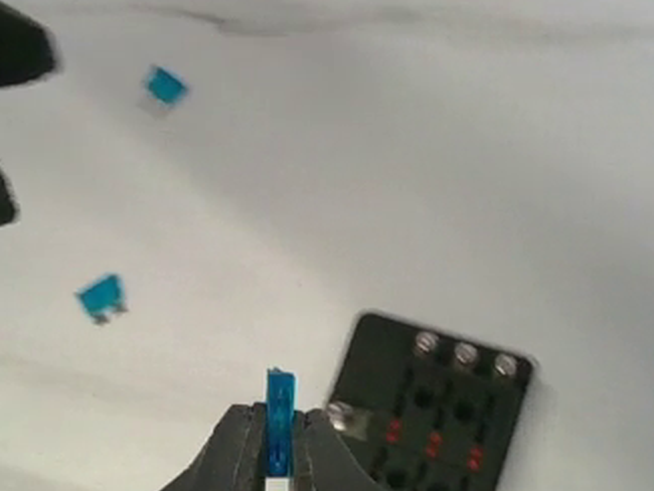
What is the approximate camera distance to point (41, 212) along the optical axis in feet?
1.215

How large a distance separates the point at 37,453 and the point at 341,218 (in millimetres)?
165

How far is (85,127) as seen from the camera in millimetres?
381

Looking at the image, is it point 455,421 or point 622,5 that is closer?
point 455,421

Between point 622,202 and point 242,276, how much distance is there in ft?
0.504

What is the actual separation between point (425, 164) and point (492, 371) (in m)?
0.092

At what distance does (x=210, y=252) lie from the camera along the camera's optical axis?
0.342 m

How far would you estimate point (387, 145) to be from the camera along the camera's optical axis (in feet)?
1.117

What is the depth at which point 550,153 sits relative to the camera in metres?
0.322

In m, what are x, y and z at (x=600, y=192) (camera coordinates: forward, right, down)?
(0.312, 0.105, -0.020)

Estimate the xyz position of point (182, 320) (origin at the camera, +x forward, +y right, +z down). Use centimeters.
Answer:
(33.4, -6.2, 3.2)

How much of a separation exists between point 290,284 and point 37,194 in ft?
0.451

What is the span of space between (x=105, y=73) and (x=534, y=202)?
0.697 feet

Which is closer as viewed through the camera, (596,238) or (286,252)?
(596,238)

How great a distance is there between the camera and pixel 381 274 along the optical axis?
1.053ft

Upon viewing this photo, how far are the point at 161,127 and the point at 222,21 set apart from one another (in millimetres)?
59

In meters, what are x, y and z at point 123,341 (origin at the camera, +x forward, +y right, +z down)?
(0.337, -0.088, 0.042)

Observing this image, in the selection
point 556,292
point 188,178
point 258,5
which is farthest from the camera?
point 258,5

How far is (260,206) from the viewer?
1.130 feet

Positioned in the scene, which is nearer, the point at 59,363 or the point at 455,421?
the point at 455,421

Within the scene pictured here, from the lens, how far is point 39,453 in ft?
1.076

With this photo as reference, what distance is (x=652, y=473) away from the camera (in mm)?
273

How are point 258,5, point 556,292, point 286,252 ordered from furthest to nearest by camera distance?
point 258,5 → point 286,252 → point 556,292
